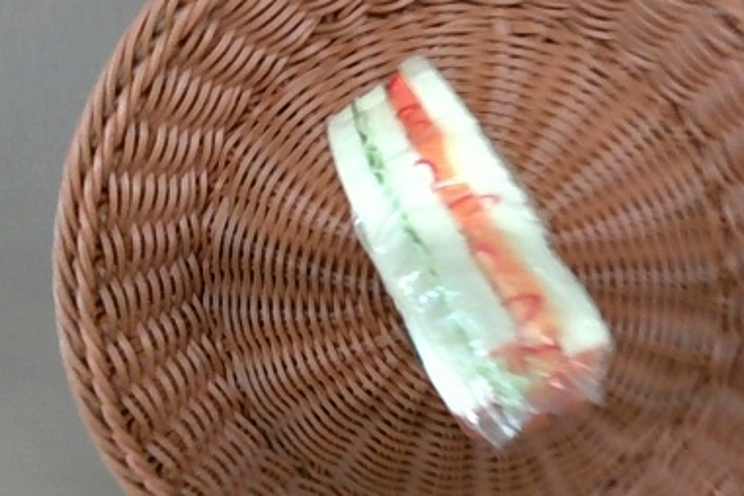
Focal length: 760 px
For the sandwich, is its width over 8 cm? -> No
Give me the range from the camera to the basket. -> 29.5 cm
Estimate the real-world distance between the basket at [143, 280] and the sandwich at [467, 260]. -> 15.2 cm
